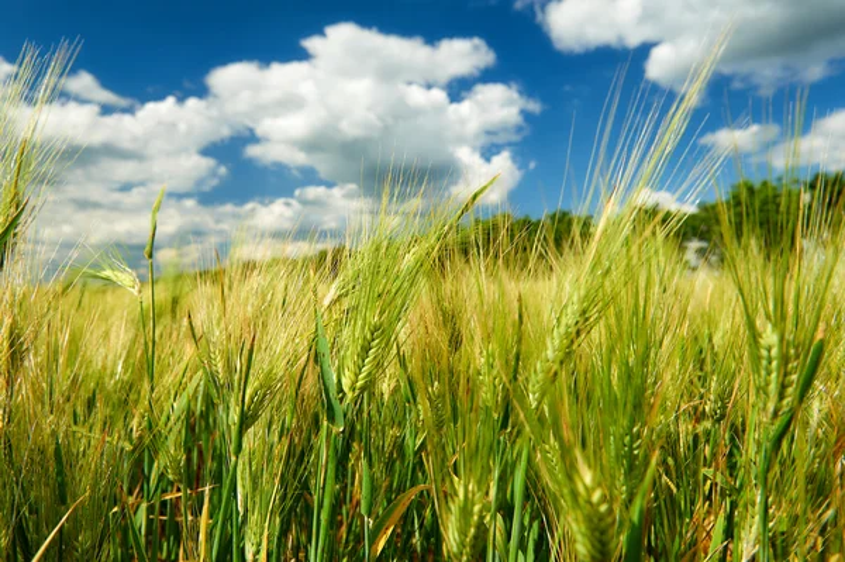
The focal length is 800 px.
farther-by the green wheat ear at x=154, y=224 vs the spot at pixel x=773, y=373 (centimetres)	28
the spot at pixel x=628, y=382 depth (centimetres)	55
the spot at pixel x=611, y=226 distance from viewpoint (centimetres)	59
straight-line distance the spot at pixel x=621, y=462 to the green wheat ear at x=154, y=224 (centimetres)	53
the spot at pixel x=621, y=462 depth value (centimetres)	53
